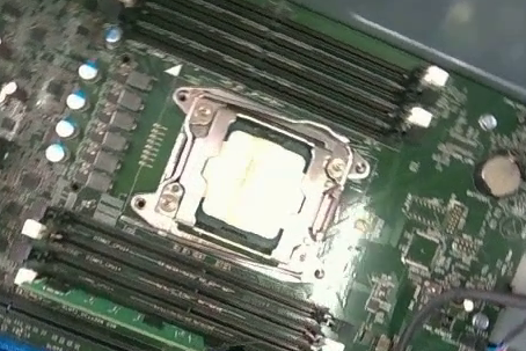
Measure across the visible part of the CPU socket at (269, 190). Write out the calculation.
True span ≈ 8.4 cm
Endpoints: (173, 151), (334, 216)
Span in the image = √((334 - 173)² + (216 - 151)²) = 174 px
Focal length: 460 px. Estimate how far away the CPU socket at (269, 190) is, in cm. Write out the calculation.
Depth = focal length · true span / span in the image = 460 · 8.4 / 174 = 22.2 cm
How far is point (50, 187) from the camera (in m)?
0.220
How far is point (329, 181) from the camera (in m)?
0.223
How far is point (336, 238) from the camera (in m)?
0.225
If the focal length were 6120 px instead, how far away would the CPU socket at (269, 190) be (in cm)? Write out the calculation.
Depth = focal length · true span / span in the image = 6120 · 8.4 / 174 = 295.4 cm
